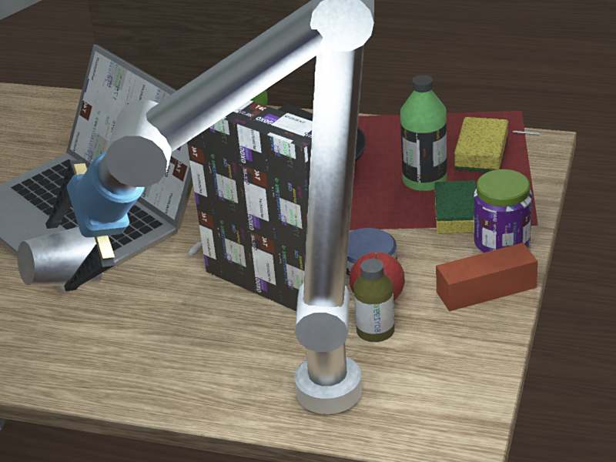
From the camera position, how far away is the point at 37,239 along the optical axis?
1584 millimetres

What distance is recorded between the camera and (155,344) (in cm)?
181.4

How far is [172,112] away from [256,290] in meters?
0.557

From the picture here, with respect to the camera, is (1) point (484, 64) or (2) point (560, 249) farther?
(1) point (484, 64)

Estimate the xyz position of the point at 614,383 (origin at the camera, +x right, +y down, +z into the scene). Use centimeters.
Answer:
(65.3, 32.5, 283.5)

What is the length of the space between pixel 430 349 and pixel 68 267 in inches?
19.65

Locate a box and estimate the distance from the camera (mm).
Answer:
(254, 199), 1775 mm

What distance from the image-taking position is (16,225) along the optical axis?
2043mm

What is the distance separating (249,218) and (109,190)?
39.7 cm

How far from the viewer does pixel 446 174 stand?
2.072 m

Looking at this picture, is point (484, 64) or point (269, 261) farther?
point (484, 64)

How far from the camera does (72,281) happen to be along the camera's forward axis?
156.9 centimetres

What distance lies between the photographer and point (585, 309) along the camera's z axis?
303.3 centimetres

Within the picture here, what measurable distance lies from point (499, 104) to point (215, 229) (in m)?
2.058

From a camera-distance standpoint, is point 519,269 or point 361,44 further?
point 519,269

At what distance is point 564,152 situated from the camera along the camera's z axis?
6.959 ft

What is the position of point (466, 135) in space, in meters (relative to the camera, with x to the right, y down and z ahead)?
(0.252, -0.152, 2.118)

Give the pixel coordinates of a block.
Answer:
(486, 276)

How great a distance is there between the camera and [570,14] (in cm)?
417.7
